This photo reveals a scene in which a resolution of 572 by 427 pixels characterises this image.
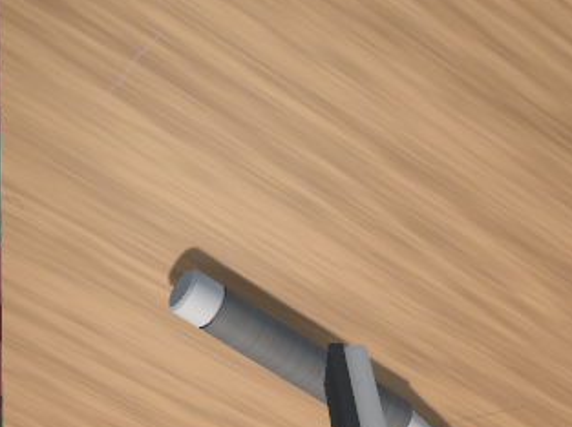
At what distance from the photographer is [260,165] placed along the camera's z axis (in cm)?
24.9

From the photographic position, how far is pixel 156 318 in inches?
10.68

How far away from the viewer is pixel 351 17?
231 mm

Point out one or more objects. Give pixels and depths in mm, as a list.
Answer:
- marker [287, 354]: 265 mm

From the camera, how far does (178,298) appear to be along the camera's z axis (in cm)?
25.6

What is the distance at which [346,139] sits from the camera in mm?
248

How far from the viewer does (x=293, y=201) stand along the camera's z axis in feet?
0.839

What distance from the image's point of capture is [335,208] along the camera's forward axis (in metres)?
0.258

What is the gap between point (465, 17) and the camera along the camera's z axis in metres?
0.234
